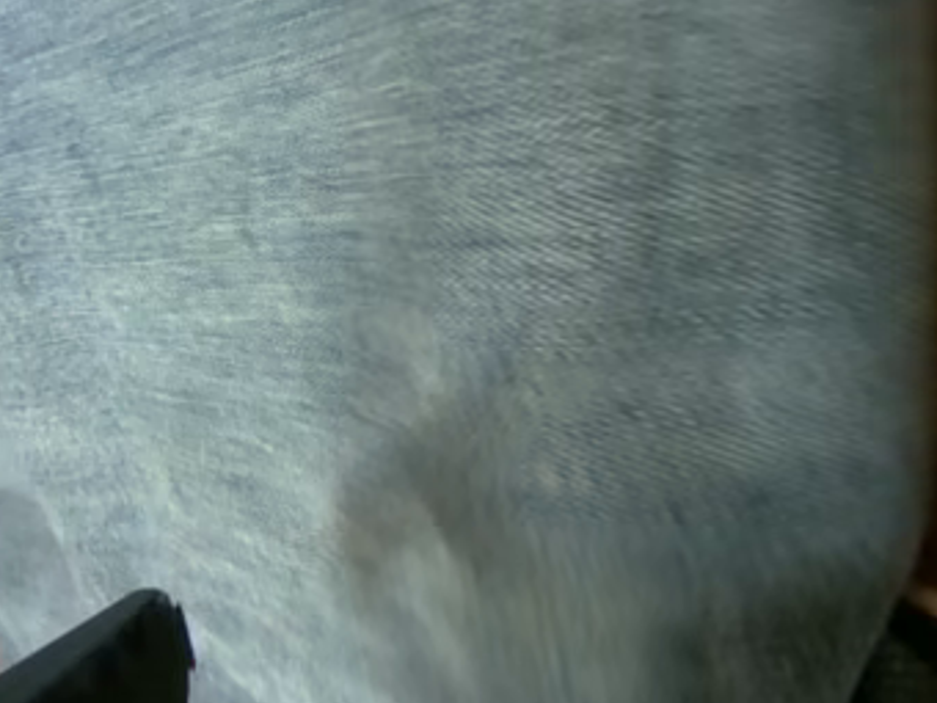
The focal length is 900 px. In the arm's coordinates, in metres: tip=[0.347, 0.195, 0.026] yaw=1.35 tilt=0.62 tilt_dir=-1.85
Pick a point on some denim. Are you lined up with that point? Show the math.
Denim: pixel (290, 183)
Spot straight below the gripper: (556, 597)
Offset right in the picture: about -0.044 m
Offset up in the picture: about 0.040 m
Picture right, in the arm's axes = (cos(yaw), sin(yaw)) = (cos(1.35), sin(1.35)) = (0.219, 0.976)
Picture up, in the arm's axes = (-sin(yaw), cos(yaw)) = (-0.976, 0.219)
Move = offset right * picture right + offset up * picture up = -0.044 * (0.219, 0.976) + 0.040 * (-0.976, 0.219) = (-0.049, -0.034) m
Target = tip + move = (0.347, 0.195) + (-0.049, -0.034) = (0.298, 0.161) m
Distance to move = sqrt((-0.049)^2 + (-0.034)^2) = 0.060 m
Lined up (within 0.02 m)? 0.060 >= 0.02, so no
